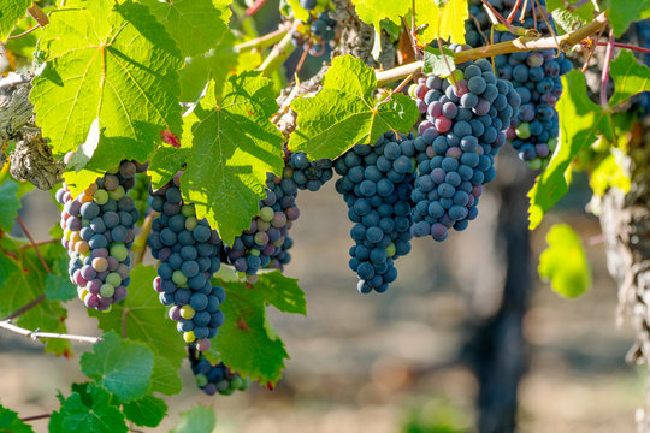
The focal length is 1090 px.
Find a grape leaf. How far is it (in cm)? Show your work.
Pixel: (232, 154)
Edge pixels: (222, 238), (249, 72)
Size in the image = sqrt((249 - 222)**2 + (238 - 72)**2) = 168 px
Real size ~ 12.2 cm
Depth = focal length * real size / size in the image = 1090 * 12.2 / 168 = 79.2 cm
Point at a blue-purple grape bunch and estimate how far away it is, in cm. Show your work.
Pixel: (458, 143)
Edge pixels: (433, 237), (482, 59)
Size in the image = sqrt((482 - 433)**2 + (237 - 59)**2) = 185 px
Real size ~ 13.4 cm
Depth = focal length * real size / size in the image = 1090 * 13.4 / 185 = 79.0 cm
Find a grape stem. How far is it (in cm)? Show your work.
Pixel: (503, 48)
Edge pixels: (378, 77), (604, 27)
Size in the image = sqrt((604 - 378)**2 + (77 - 27)**2) = 231 px
Real size ~ 16.7 cm
Depth = focal length * real size / size in the image = 1090 * 16.7 / 231 = 78.8 cm
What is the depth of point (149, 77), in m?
0.775
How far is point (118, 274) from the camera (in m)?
0.809
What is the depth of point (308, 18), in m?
1.003
